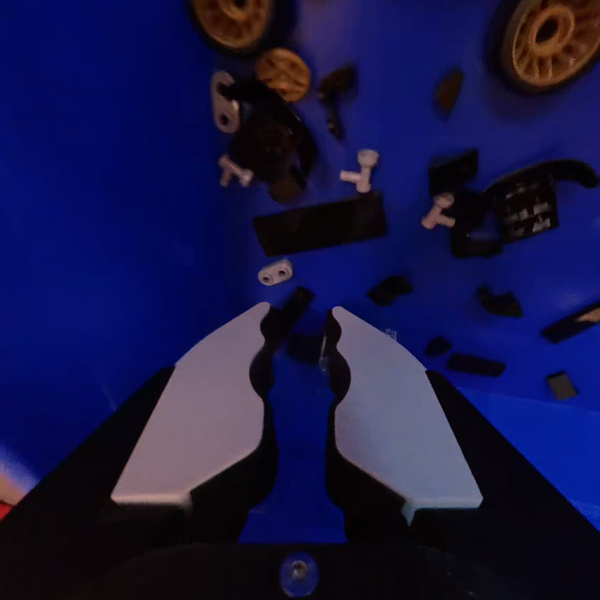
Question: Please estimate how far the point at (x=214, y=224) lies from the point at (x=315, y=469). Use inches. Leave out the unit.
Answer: 4.3

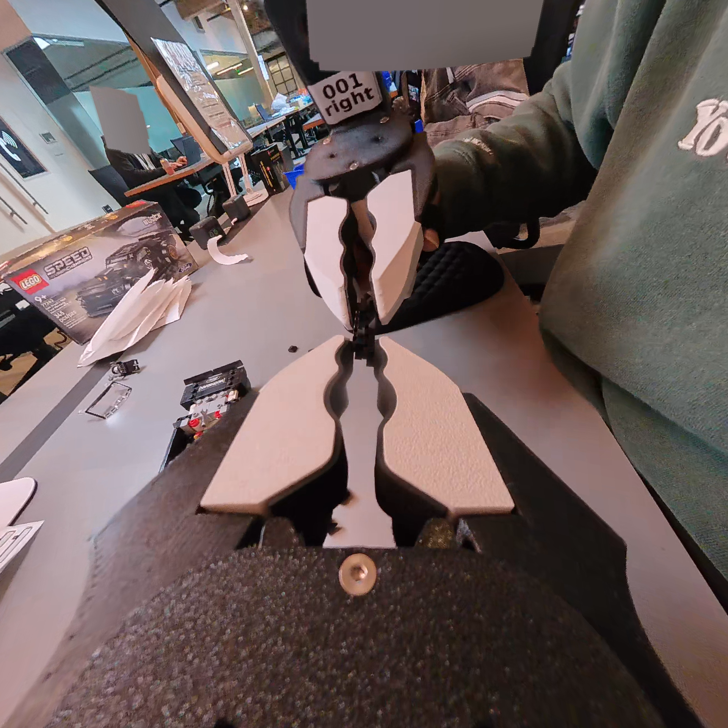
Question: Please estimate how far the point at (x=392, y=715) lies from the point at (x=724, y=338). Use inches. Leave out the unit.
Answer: 6.2

